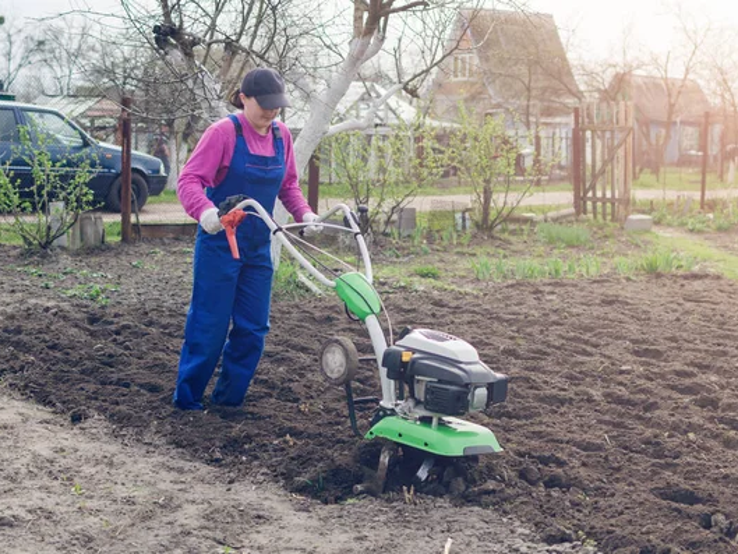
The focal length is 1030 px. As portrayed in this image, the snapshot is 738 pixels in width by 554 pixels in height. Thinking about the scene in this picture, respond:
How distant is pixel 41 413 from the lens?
5231mm

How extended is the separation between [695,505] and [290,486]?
159cm

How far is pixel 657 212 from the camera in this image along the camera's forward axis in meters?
16.3

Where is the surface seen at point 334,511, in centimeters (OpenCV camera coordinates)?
(-13, 89, 392)

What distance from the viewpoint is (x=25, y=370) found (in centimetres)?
598

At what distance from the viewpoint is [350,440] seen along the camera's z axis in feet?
15.2

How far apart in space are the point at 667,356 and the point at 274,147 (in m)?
2.87

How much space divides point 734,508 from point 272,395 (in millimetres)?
2503

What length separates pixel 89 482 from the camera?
13.8 feet

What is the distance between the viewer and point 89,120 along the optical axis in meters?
21.1

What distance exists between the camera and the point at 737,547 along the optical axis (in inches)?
139

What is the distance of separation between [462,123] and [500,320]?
629 cm

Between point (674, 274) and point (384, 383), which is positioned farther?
point (674, 274)

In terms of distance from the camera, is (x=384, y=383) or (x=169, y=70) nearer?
(x=384, y=383)

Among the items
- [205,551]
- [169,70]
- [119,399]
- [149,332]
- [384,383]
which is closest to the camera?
[205,551]

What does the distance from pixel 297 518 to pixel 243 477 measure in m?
0.55

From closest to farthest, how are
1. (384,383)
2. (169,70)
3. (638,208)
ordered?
1. (384,383)
2. (169,70)
3. (638,208)

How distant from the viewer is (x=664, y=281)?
9514 millimetres

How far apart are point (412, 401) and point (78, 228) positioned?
7.20 m

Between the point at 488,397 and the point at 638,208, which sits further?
the point at 638,208

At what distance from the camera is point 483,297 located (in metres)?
8.45

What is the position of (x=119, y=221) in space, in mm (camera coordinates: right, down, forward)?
(-3223, -720, 13327)

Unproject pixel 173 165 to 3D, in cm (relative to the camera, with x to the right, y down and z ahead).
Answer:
(-426, -244, 2252)
